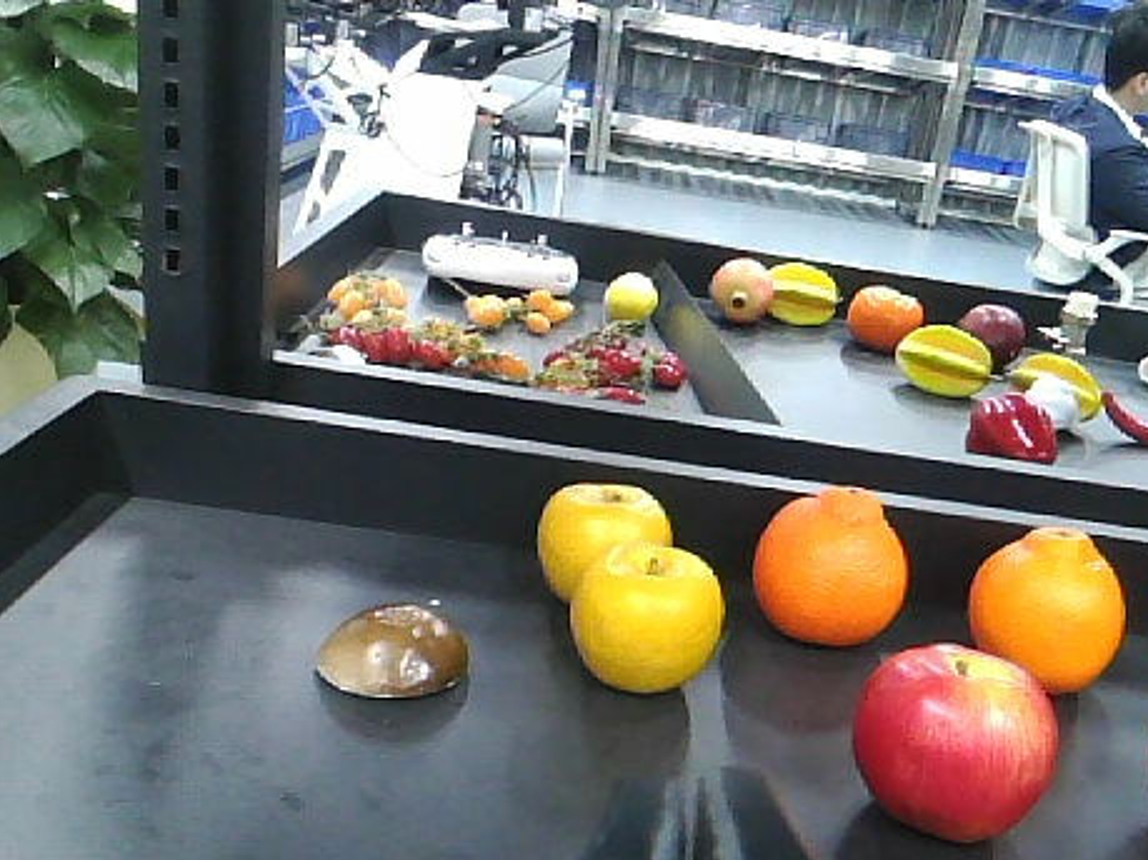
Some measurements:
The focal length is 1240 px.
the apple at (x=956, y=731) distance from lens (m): 0.567
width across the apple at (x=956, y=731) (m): 0.095
